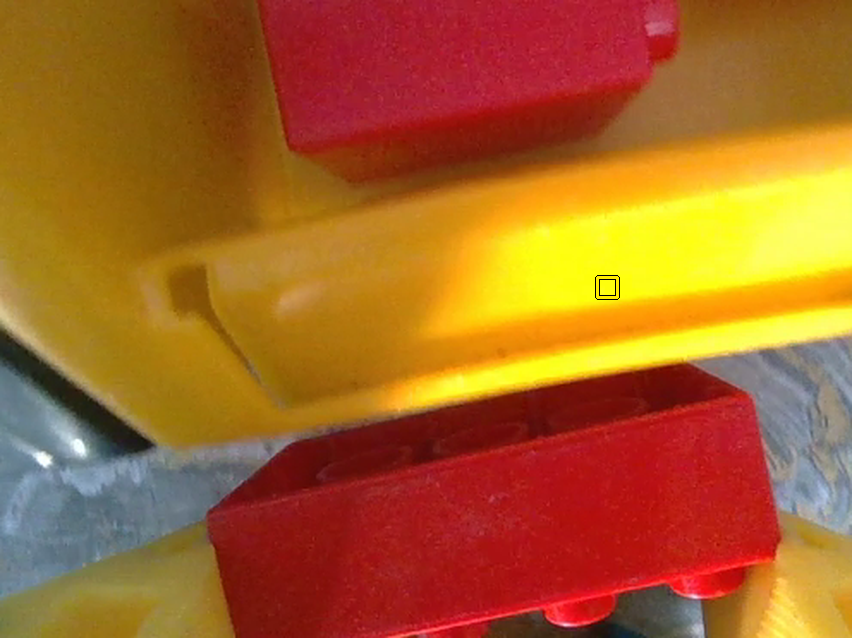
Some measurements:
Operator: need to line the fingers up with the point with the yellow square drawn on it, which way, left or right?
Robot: Should be right.
